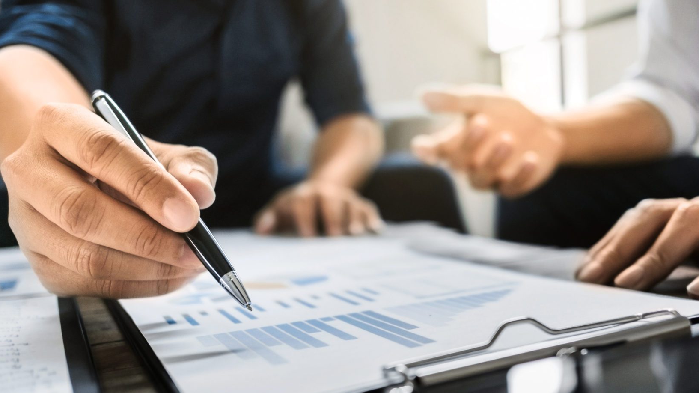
Jaw opening for the black ballpoint pen near column 200, row 230 (millimetres)?
Answer: 10 millimeters
The metal clipboard clip near column 525, row 353 — depth (millimetres)?
Answer: 227 millimeters
Whats the length of the metal clipboard clip near column 525, row 353
(Unit: millimetres)
Answer: 107 millimeters
Quick one: depth of the clipboard near column 403, row 374 (millimetres)?
Answer: 210 millimeters
